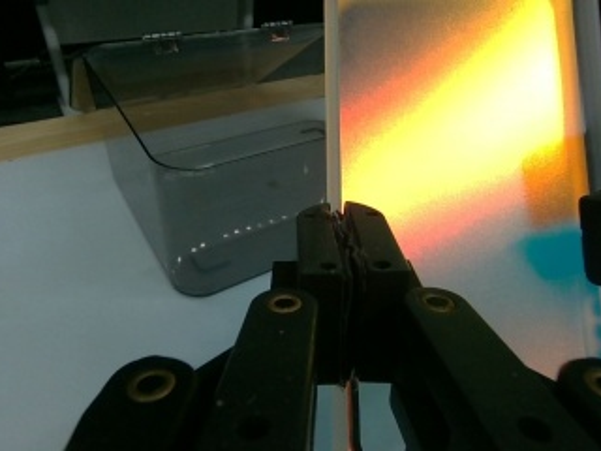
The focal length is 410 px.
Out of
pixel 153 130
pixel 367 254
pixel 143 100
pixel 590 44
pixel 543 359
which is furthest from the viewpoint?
pixel 153 130

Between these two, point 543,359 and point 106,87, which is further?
point 106,87

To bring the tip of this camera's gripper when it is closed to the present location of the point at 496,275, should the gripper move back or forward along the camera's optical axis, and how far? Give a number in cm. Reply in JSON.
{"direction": "forward", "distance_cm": 4.3}

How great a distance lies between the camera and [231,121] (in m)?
0.422

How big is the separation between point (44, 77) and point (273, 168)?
6.084 ft

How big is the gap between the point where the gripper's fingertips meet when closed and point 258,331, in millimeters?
51

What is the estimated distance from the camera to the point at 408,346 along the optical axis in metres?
0.073

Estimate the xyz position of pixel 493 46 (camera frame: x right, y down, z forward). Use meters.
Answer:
(0.082, -0.077, 0.174)

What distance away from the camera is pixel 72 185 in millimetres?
321

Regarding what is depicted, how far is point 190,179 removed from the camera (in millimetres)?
195

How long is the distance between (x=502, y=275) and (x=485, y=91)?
0.250 feet

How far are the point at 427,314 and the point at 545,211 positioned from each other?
0.404ft

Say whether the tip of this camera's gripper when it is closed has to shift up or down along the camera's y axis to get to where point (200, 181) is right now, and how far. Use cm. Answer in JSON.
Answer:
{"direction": "up", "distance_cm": 2.9}

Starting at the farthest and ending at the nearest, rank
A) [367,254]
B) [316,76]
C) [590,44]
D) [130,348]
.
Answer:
[316,76], [130,348], [590,44], [367,254]

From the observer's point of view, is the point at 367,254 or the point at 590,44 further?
the point at 590,44

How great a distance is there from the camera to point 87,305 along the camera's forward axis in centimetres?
24.3

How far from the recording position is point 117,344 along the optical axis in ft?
0.744

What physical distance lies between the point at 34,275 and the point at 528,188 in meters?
0.279

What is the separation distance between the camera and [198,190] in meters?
0.201

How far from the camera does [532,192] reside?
0.164 metres

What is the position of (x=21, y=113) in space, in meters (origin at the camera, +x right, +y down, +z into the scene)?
(-1.060, -0.425, 1.534)

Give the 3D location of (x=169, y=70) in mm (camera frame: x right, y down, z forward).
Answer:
(-105, -125, 326)

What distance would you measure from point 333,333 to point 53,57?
1726 millimetres

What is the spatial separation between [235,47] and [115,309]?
0.234m

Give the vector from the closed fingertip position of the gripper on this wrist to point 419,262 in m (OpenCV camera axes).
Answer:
(0.035, 0.006, 0.039)

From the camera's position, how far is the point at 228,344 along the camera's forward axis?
0.235 m

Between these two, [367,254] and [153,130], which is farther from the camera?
[153,130]
